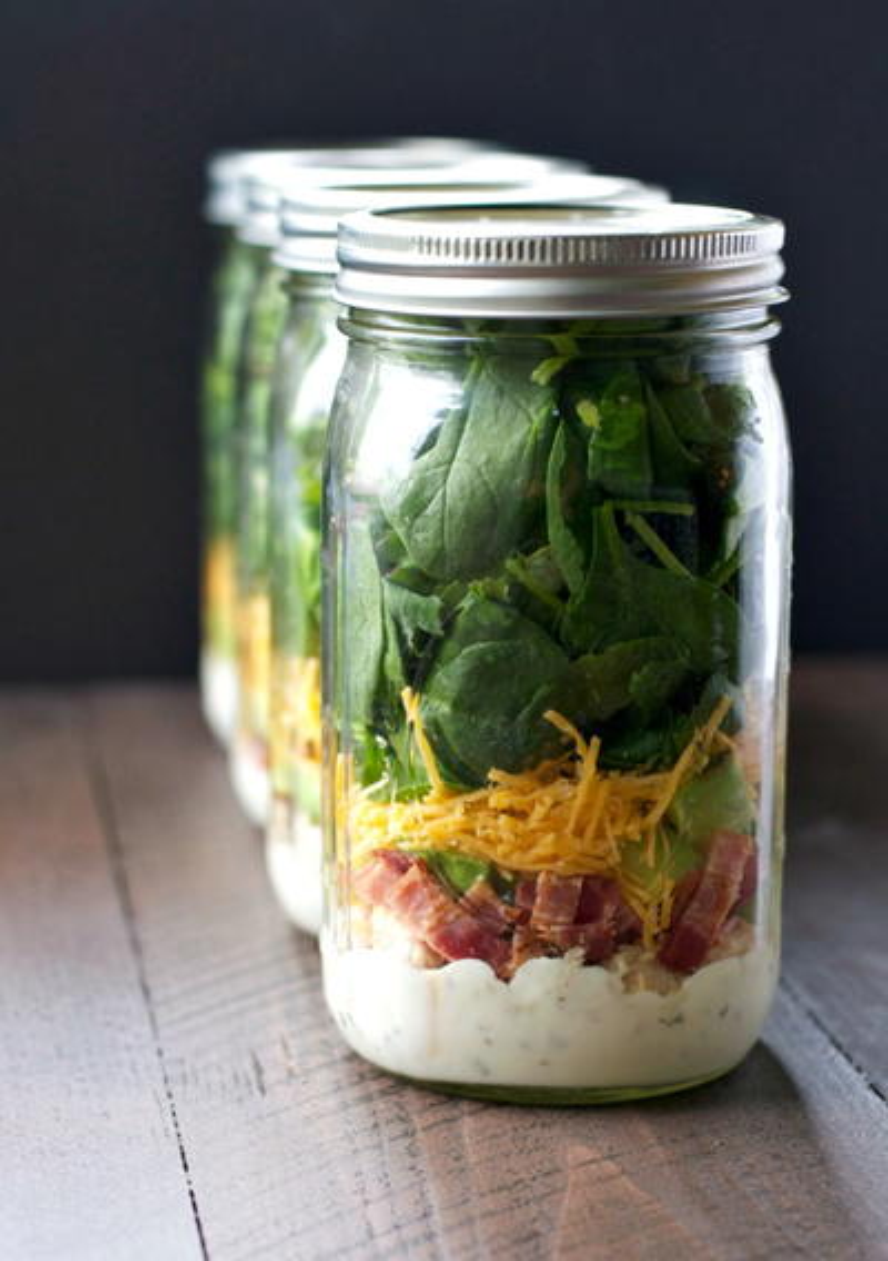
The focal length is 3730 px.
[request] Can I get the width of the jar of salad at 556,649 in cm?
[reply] ~9.3 cm
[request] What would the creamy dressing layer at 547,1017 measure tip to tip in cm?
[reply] ~8.9 cm
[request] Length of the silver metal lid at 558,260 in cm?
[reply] ~8.8 cm
